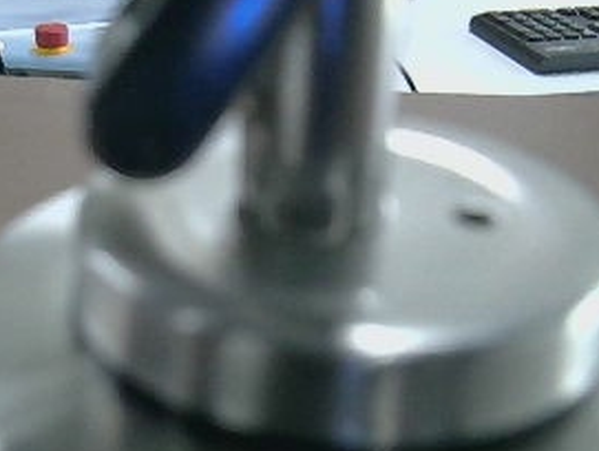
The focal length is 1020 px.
the surface at 507,65 distance from lens (inches): 39
lens-to-surface at 597,445 distance (inches): 6
the surface at 279,370 distance to camera (inches): 5
depth at the surface at 142,131 (inches): 5
range to the surface at 233,321 (inches): 5
the surface at 330,292 camera depth (inches): 6
the surface at 363,204 camera distance (inches): 6
